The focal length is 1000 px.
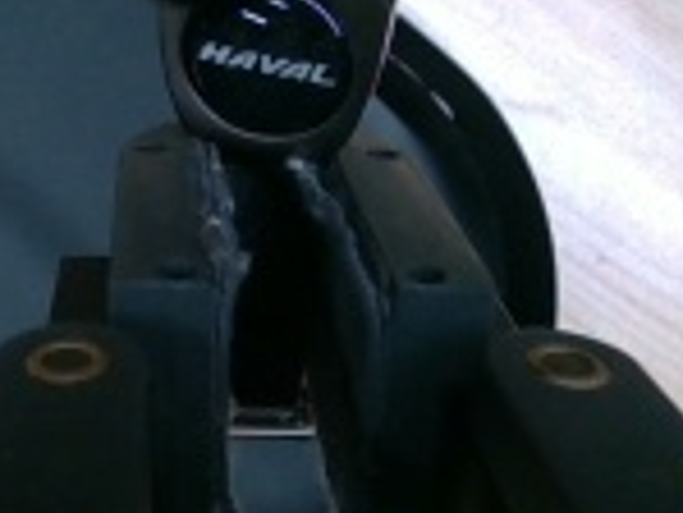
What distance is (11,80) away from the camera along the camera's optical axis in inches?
9.67

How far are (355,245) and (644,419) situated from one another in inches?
1.06

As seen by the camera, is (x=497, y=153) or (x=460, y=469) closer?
(x=460, y=469)

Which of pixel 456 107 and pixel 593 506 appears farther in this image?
pixel 456 107

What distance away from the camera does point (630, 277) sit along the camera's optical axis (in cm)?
29.0

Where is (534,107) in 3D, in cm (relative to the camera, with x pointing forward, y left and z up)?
(28.1, -5.1, 4.1)

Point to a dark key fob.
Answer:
[263, 57]

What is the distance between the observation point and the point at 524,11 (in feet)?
0.91

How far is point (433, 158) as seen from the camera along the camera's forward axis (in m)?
0.27

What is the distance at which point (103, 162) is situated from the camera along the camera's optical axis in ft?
0.83

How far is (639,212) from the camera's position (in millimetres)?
289

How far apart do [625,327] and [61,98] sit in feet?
0.54

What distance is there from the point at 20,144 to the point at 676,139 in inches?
7.03

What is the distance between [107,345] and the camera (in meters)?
0.07

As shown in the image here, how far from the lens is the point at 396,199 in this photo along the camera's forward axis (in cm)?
9.1

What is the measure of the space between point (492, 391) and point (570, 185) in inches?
8.56

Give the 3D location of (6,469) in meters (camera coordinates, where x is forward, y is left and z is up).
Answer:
(0.060, 0.021, -0.013)

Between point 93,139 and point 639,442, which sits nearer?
point 639,442
